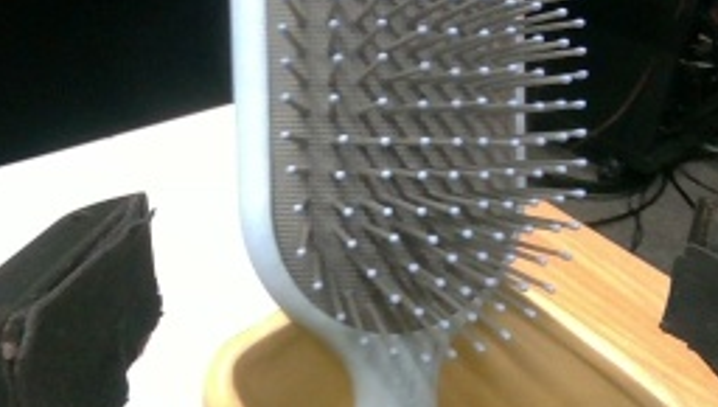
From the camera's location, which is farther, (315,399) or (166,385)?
(166,385)

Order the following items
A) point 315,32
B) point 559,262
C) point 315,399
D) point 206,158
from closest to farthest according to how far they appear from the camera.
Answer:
point 315,32 < point 315,399 < point 559,262 < point 206,158

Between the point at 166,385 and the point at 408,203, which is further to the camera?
the point at 166,385

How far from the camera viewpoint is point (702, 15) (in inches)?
61.20

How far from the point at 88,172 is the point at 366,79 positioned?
0.329 metres

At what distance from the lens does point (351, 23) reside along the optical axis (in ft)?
0.338

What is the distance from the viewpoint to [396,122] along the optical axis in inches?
4.37

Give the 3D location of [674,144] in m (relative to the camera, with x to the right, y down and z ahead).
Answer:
(0.817, -0.153, 1.580)

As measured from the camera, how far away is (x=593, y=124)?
1509mm

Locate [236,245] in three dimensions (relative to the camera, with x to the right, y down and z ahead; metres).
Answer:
(-0.067, 0.023, 0.333)

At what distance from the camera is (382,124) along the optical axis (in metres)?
0.109

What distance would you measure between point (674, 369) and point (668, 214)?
1.367 metres

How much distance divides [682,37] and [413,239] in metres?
1.427

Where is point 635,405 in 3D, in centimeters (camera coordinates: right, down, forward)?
(5.9, 4.3, 13.1)

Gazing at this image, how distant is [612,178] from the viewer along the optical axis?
157.4 cm

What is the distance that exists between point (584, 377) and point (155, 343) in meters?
0.197

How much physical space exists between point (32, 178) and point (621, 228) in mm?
1371

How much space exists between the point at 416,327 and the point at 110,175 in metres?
0.311

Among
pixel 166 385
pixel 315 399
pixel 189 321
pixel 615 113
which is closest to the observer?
pixel 315 399

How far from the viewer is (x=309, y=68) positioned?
0.102m

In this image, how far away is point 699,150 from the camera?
5.780 ft

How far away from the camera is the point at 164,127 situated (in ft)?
1.435
